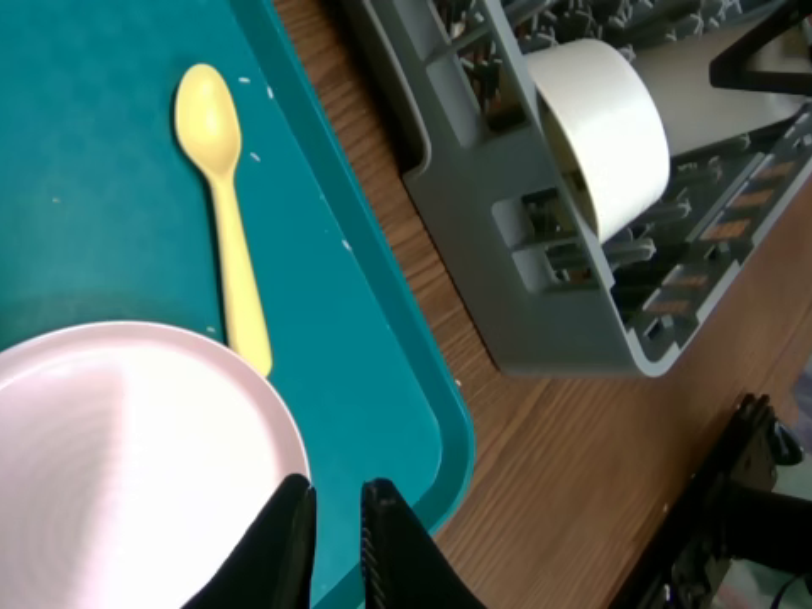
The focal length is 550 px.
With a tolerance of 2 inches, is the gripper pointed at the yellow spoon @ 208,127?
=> No
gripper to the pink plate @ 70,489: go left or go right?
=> Left
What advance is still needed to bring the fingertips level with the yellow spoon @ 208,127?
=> 0.212 meters
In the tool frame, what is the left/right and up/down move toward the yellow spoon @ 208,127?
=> 0.064 meters left / 0.032 meters up
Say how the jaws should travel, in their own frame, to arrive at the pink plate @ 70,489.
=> 0.119 meters left / 0.109 meters down / 0.111 meters forward
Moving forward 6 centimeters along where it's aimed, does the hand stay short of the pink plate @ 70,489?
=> Yes
